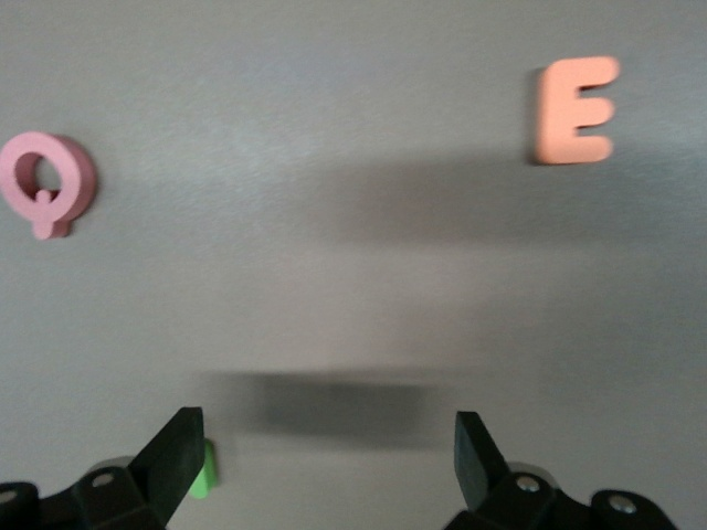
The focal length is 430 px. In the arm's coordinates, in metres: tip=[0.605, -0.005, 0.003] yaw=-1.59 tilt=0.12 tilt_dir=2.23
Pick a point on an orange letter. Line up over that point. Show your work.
Orange letter: at (563, 113)
Spot straight below the gripper: (334, 418)
Error right in the image ≈ 0.079 m
Error up in the image ≈ 0.115 m
Image right, in the arm's axes = (cos(yaw), sin(yaw)) = (cos(-1.59), sin(-1.59)) = (-0.019, -1.000)
Image up, in the arm's axes = (-sin(yaw), cos(yaw)) = (1.000, -0.019)
Move = error right · image right + error up · image up = 0.079 · (-0.019, -1.000) + 0.115 · (1.000, -0.019) = (0.113, -0.081) m
New position = tip + move = (0.605, -0.005) + (0.113, -0.081) = (0.718, -0.086) m
Length of the move = √(0.113² + (-0.081)²) = 0.139 m
Already lined up (within 0.02 m)? 0.139 ≥ 0.02, so no
